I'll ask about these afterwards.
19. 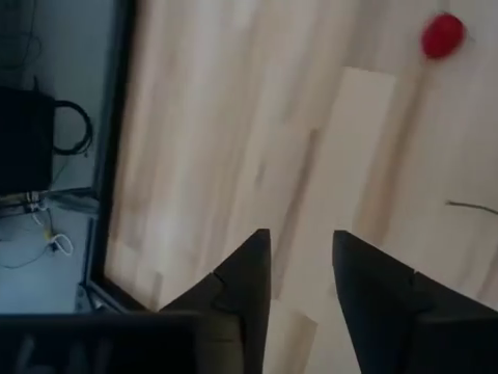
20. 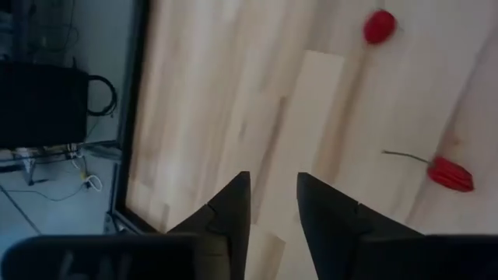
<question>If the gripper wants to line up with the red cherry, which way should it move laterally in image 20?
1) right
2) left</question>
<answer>1)</answer>
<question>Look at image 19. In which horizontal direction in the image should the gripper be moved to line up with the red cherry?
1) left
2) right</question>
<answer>2)</answer>
